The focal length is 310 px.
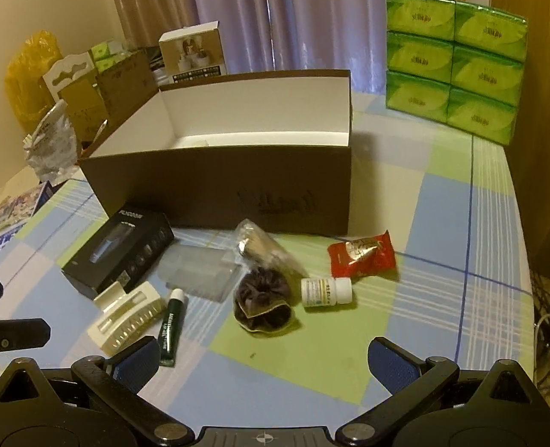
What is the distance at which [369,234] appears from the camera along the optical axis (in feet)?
1.187

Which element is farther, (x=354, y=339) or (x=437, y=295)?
(x=437, y=295)

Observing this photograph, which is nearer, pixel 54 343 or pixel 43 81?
pixel 54 343

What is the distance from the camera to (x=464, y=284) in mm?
295

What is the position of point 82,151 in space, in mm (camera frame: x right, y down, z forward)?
(-830, -341, 1190)

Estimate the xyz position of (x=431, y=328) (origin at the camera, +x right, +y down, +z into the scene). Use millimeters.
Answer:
(150, 96, 265)

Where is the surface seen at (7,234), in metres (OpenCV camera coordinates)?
(-0.640, 0.002, 0.568)

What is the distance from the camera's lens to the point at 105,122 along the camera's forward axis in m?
1.179

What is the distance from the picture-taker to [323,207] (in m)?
0.339

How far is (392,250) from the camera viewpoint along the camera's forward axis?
30.9cm

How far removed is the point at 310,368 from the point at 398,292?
0.390 ft

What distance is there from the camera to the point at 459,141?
49.5 centimetres

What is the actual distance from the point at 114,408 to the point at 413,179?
1.477 feet

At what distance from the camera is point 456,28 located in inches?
16.22

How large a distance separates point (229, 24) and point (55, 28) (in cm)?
105.3

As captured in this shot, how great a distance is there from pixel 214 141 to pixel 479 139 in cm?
49.4

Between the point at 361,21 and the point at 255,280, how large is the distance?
1411 millimetres

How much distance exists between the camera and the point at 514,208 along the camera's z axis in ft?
1.199

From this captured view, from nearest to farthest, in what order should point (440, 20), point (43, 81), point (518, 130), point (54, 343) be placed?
point (54, 343)
point (440, 20)
point (518, 130)
point (43, 81)

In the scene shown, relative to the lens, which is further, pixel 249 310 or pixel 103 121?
pixel 103 121

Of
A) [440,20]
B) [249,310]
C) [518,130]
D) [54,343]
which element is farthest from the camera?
[518,130]

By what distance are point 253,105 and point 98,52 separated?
4.309 feet

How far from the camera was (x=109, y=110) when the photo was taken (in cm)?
116.3
